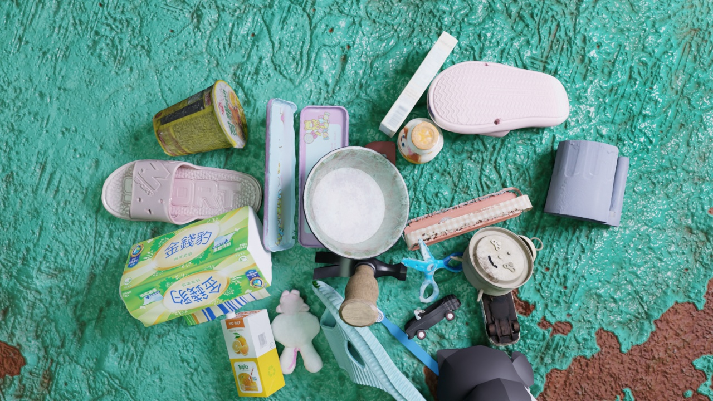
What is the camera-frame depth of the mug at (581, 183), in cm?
72.5
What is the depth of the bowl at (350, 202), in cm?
71.7
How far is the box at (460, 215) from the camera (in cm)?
73.0
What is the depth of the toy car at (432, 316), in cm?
74.9
